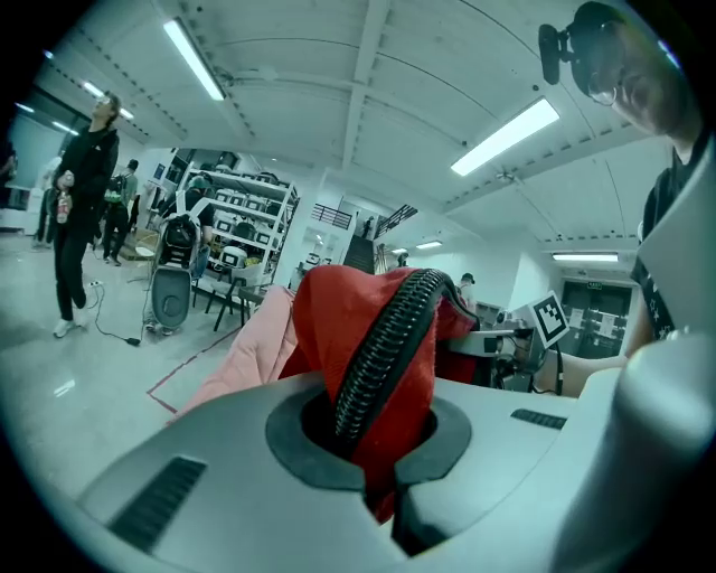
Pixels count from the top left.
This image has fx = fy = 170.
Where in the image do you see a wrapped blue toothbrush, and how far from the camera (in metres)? not in this picture
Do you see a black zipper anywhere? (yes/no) yes
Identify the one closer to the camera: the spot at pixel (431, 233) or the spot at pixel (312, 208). spot at pixel (312, 208)
